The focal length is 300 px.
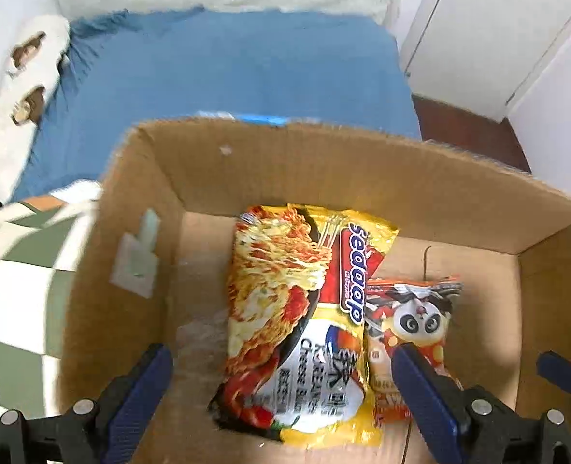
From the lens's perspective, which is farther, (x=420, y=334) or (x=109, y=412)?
(x=420, y=334)

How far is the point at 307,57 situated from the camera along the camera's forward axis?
83.4 centimetres

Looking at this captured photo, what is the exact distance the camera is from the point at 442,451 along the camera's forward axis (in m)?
0.062

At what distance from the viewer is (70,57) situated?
2.565 ft

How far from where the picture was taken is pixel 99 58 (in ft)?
2.641

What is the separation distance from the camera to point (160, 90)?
2.477ft

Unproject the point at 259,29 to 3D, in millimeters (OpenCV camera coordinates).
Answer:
(-90, -736, 892)

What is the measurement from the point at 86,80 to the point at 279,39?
26.73 inches

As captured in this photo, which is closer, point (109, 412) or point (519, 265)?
point (109, 412)

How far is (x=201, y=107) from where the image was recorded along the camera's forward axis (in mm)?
738

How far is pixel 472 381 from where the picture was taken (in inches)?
7.15

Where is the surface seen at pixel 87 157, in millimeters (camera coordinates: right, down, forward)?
(-533, -218, 662)

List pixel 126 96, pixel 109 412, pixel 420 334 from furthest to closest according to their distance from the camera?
pixel 126 96 > pixel 420 334 > pixel 109 412

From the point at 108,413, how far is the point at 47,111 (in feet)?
3.533

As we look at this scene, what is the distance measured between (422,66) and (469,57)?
285mm

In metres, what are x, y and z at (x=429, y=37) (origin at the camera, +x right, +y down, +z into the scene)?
(0.716, -0.995, 1.129)

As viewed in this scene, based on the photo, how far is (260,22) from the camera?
2.997ft

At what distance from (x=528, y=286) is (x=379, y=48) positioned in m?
1.021

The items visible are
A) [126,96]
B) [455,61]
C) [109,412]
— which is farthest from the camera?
[455,61]

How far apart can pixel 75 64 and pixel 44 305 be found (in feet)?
3.603

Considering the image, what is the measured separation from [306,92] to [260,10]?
55.9 centimetres

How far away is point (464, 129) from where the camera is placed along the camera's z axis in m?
1.476

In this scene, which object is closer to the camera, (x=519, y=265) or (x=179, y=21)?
(x=519, y=265)
